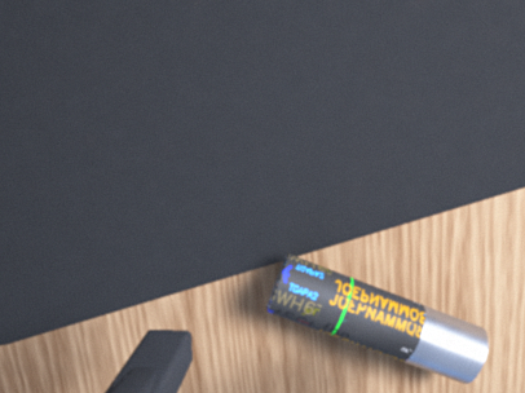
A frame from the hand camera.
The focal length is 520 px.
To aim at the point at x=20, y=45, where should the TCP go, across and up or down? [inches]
left by 4, up by 3

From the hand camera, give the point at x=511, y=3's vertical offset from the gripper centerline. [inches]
up by 3

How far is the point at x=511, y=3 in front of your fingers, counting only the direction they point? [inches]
2

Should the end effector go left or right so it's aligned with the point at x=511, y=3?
right

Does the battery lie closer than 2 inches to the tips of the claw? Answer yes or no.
Yes.

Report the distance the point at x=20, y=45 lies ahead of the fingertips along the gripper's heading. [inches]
2

